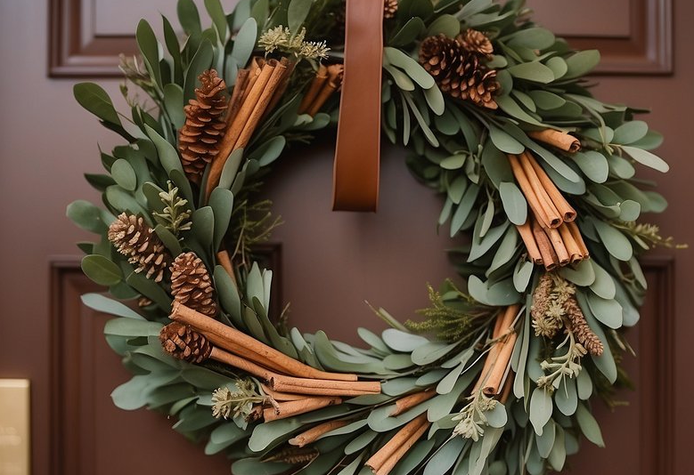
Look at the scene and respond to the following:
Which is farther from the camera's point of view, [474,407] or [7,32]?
[7,32]

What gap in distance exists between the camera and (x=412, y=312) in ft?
2.91

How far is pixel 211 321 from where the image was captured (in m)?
0.75

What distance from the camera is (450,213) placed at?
33.4 inches

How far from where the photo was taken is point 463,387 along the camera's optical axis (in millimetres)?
766

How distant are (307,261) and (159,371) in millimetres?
245

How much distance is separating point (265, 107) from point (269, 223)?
18 centimetres

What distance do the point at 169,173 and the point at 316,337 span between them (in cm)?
27

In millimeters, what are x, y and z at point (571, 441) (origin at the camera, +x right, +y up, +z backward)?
(283, -257, -779)

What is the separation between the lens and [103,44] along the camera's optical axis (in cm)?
93

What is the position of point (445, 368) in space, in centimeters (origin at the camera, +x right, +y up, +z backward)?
(12, -16, -78)

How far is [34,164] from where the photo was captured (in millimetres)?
925

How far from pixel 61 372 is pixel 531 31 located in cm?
79

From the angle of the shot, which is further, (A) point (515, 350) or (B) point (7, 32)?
(B) point (7, 32)

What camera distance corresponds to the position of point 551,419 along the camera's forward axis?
2.47 ft

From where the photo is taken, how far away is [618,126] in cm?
79

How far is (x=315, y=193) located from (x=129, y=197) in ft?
0.81

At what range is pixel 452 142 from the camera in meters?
0.84

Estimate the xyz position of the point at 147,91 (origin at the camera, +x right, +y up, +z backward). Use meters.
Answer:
(-0.26, 0.19, -0.83)

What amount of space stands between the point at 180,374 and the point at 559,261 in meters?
0.47
